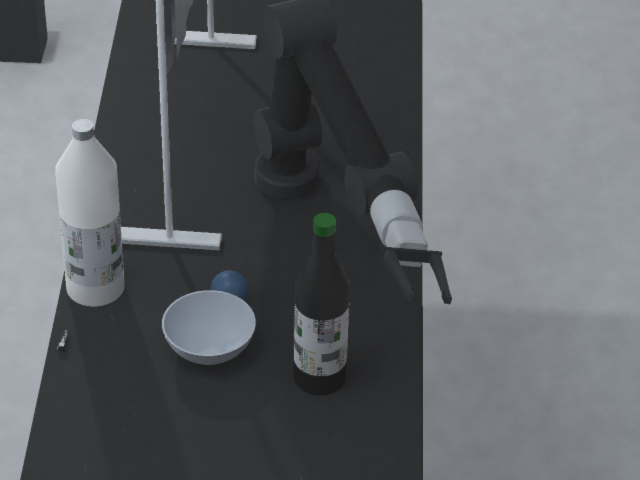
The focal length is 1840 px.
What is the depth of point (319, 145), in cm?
293.8
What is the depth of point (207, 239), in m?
2.870
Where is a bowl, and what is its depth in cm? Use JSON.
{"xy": [208, 326], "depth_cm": 273.5}
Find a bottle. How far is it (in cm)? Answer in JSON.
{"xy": [321, 315], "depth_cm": 253.8}
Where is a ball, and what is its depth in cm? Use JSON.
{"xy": [231, 284], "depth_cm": 273.6}
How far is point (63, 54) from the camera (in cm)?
456.8
